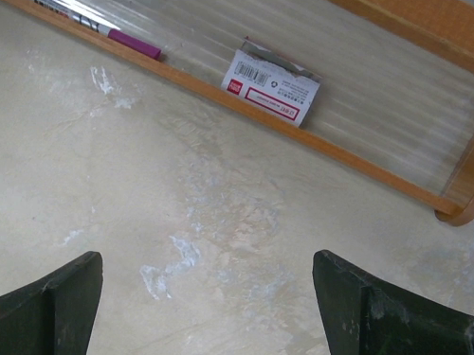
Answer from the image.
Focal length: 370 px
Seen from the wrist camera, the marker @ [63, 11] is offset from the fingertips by 112 mm left.
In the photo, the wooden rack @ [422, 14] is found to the right of the gripper.
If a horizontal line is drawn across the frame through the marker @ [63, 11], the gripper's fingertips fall below it.
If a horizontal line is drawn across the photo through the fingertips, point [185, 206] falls above it.
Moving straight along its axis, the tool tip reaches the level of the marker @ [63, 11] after 223 mm.
